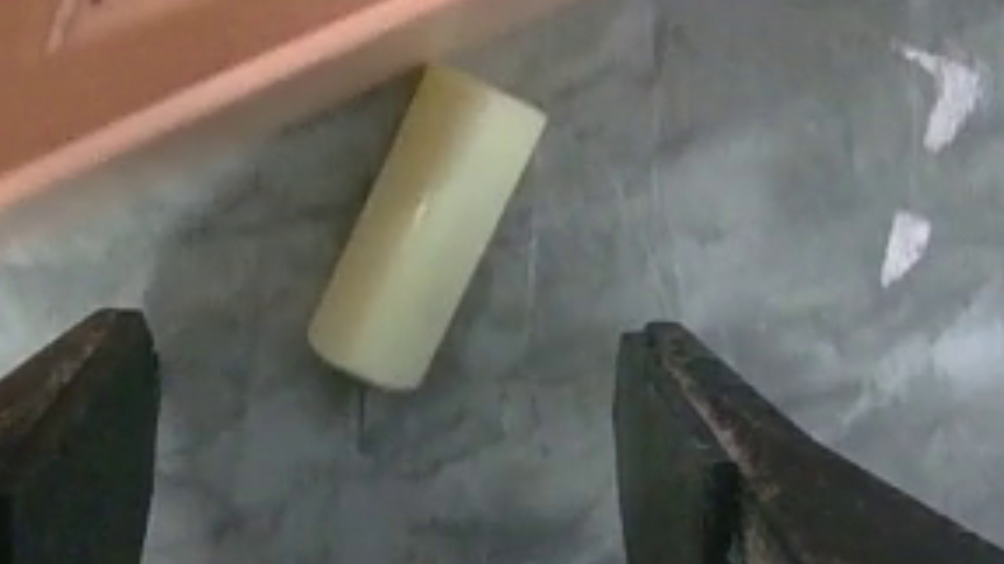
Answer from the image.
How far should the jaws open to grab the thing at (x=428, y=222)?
roughly 0.012 m
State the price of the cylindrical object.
Can't tell from the photo
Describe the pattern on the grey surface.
Mottled, with streaks and white patches
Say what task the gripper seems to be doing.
Apparently reaching to pick up a pale yellow cylinder
